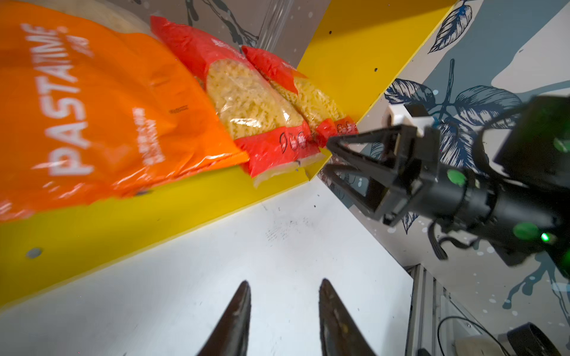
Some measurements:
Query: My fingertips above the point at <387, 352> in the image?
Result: Yes.
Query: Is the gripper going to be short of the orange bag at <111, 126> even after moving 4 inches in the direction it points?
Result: No.
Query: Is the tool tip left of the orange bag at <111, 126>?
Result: No.
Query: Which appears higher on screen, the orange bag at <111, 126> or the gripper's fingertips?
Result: The orange bag at <111, 126>.
